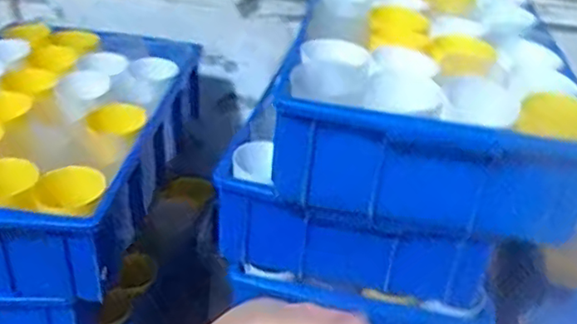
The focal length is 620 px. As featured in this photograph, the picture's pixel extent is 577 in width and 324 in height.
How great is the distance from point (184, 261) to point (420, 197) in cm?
48.6

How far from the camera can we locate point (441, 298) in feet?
1.979

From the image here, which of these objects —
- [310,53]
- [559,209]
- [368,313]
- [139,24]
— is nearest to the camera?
[559,209]

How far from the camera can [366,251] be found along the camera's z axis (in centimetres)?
58.0

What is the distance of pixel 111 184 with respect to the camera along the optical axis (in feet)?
1.920

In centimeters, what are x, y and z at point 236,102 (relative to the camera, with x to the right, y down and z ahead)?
(-8.2, -9.5, 98.6)

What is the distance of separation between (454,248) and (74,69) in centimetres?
50.1

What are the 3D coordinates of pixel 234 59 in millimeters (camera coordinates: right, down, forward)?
(-82, -158, 955)

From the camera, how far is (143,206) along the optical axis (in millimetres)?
666

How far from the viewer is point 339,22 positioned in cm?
71.7

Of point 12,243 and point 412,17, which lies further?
point 412,17

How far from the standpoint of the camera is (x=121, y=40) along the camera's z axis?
0.830 m

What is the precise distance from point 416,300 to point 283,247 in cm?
14.5

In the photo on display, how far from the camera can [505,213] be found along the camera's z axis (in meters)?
0.522

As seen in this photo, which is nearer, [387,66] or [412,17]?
[387,66]

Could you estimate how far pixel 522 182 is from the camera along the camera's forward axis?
0.505 metres

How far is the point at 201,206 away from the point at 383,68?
0.458 meters

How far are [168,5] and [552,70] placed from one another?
0.589 m

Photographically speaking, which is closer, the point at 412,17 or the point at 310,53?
the point at 310,53

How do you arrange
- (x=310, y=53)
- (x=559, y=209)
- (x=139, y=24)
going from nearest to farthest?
(x=559, y=209), (x=310, y=53), (x=139, y=24)

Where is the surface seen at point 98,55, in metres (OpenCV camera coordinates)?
(-0.241, -0.136, 0.794)

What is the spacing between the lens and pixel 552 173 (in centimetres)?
50.0

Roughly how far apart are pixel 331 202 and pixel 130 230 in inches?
9.48
